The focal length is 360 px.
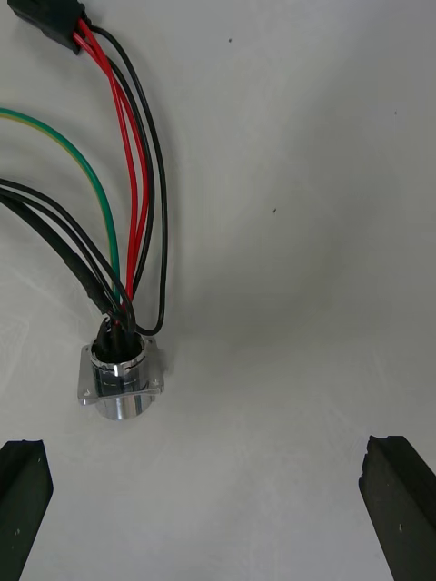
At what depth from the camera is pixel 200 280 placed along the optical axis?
0.155 m

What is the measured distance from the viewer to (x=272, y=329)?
0.526 ft

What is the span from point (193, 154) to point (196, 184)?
0.012 meters

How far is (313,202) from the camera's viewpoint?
0.150 meters

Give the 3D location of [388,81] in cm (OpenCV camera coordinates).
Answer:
(7.1, -8.5, 14.4)

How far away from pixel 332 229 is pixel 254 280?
0.040 meters

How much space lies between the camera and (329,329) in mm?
161

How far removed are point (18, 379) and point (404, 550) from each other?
0.148 meters

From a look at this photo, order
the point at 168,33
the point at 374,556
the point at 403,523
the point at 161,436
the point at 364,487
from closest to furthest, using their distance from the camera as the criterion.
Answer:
the point at 403,523 < the point at 364,487 < the point at 168,33 < the point at 161,436 < the point at 374,556

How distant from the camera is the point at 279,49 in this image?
13.7 centimetres

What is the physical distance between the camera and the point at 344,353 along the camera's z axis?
164mm

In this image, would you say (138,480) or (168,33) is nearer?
(168,33)

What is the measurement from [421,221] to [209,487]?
0.158m

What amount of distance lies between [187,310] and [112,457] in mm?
76

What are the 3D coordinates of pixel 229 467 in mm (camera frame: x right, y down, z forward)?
(7, 85, 169)

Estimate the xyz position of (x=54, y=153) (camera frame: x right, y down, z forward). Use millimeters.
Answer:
(-64, -54, 142)

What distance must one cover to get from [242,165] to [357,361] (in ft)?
0.338

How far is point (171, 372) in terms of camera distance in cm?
15.7

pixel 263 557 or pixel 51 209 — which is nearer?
pixel 51 209

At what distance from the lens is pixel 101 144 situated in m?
0.141

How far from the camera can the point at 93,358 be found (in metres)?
0.131

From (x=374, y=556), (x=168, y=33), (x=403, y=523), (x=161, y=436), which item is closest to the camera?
(x=403, y=523)

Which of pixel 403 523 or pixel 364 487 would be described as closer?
pixel 403 523
